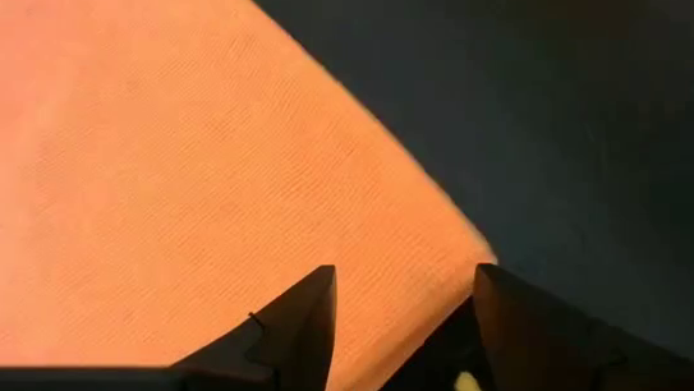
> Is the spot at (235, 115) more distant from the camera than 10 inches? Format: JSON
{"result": false}
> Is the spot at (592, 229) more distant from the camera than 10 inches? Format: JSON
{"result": false}
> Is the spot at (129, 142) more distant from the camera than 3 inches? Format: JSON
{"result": true}
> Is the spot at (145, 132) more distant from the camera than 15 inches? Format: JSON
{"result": false}
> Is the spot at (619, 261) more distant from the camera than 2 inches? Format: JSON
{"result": true}
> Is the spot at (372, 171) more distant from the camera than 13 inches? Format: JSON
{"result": false}
